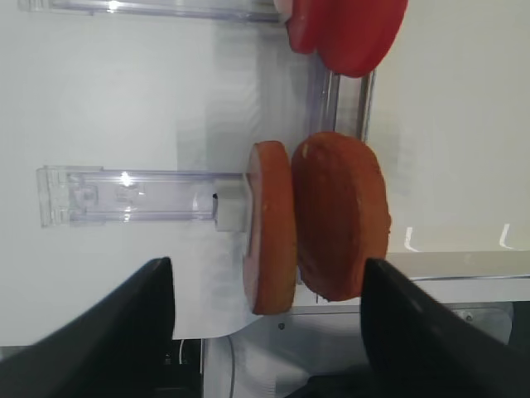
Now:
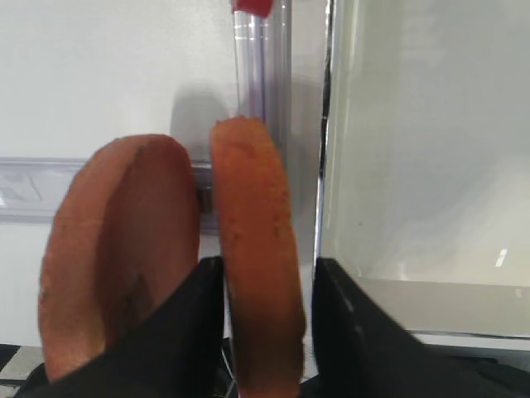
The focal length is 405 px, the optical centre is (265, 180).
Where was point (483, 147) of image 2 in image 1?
[435, 158]
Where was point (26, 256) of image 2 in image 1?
[121, 253]
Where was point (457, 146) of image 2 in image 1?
[422, 158]
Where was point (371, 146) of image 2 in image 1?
hidden
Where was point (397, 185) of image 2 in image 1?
[389, 184]
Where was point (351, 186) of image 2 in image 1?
hidden
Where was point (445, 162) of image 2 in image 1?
[415, 168]
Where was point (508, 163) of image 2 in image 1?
[449, 168]
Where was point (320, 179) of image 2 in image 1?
hidden
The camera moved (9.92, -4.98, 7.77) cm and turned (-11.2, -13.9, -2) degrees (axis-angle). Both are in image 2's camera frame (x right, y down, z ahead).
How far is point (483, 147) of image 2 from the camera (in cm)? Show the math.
In image 1: (435, 158)
Lens distortion: small
Corrected for the turn = (435, 158) rotated by (11.2, 13.9, 2) degrees = (577, 76)
Shift in x = 577 - 483 = 94 px
Pixels from centre = 577 - 265 = 312 px
Depth = (focal length * move right - pixels from centre * move ahead) / shift = (405 * 9.92 - 312 * 7.77) / 94 = (4017.6 - 2424.24) / 94 = 1593.36 / 94 = 17.0 cm
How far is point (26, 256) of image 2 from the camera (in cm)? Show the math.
In image 1: (121, 253)
Lens distortion: small
Corrected for the turn = (121, 253) rotated by (11.2, 13.9, 2) degrees = (225, 168)
Shift in x = 225 - 26 = 199 px
Pixels from centre = 225 - 265 = -40 px
Depth = (focal length * move right - pixels from centre * move ahead) / shift = (405 * 9.92 - (-40) * 7.77) / 199 = (4017.6 - (-310.8)) / 199 = 4328.4 / 199 = 21.8 cm
